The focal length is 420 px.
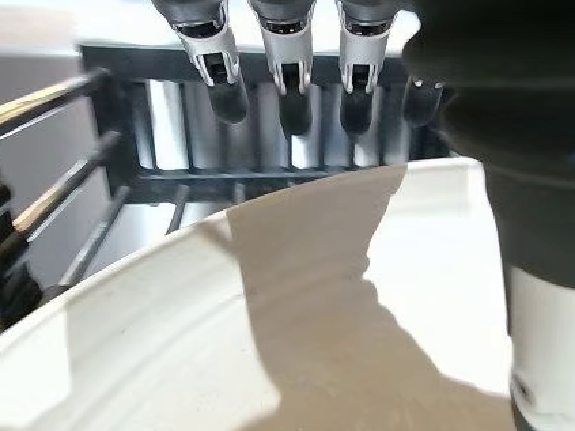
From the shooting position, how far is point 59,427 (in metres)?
0.129

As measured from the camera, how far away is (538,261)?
6.5 centimetres

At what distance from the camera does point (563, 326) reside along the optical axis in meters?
0.067

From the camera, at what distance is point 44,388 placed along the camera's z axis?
0.130 metres

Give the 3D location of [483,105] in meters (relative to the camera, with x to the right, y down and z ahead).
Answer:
(0.028, -0.015, 0.058)

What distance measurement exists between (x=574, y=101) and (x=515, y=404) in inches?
2.48

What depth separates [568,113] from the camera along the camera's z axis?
0.165ft

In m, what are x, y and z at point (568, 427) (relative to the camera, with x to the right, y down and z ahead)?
(0.054, 0.040, 0.078)

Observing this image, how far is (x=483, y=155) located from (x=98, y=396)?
12.9 centimetres

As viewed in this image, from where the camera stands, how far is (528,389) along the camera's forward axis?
7.9cm

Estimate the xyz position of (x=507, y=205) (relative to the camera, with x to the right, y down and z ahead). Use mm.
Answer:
(34, -1, 65)

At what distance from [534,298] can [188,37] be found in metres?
0.125

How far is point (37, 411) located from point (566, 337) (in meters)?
0.138

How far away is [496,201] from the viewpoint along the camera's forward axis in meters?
0.067

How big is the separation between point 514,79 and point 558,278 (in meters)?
0.033

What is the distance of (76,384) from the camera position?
0.435 feet

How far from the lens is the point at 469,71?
0.177 ft
